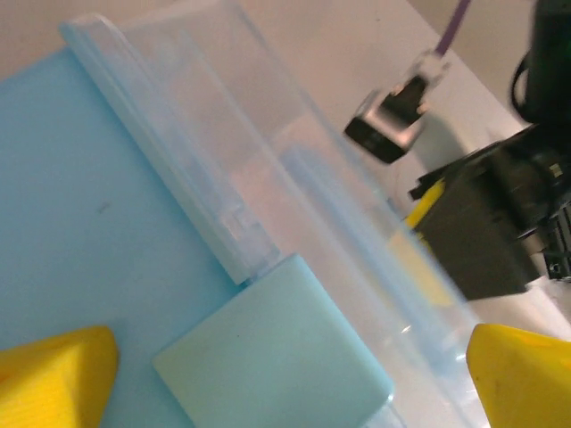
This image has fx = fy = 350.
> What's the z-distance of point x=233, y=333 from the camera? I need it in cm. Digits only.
10.2
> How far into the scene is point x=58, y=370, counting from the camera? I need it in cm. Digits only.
7.2
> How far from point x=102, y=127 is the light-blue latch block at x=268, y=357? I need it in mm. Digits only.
89
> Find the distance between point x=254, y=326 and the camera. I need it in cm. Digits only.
10.4
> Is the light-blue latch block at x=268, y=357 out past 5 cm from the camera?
Yes
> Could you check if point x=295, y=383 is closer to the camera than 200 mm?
Yes
